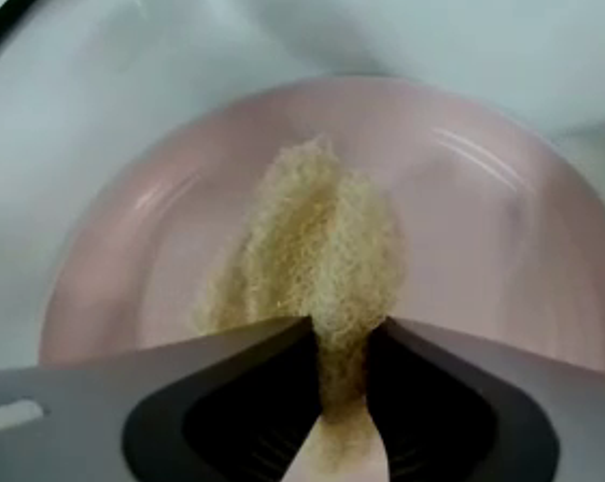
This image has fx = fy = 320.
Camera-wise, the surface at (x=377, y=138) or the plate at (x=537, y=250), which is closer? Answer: The plate at (x=537, y=250)
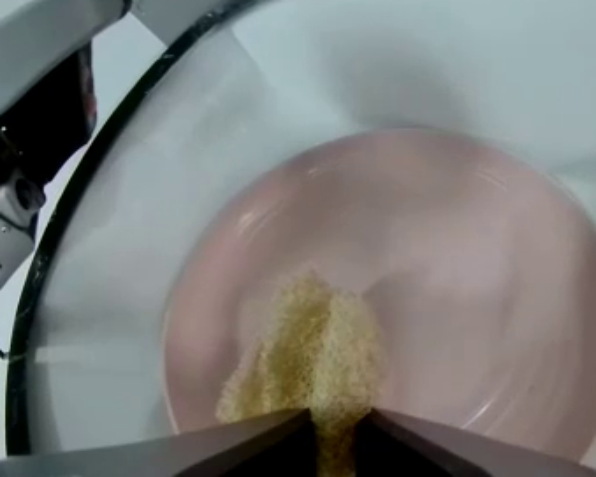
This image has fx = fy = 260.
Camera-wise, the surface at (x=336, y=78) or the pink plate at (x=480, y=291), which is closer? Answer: The pink plate at (x=480, y=291)
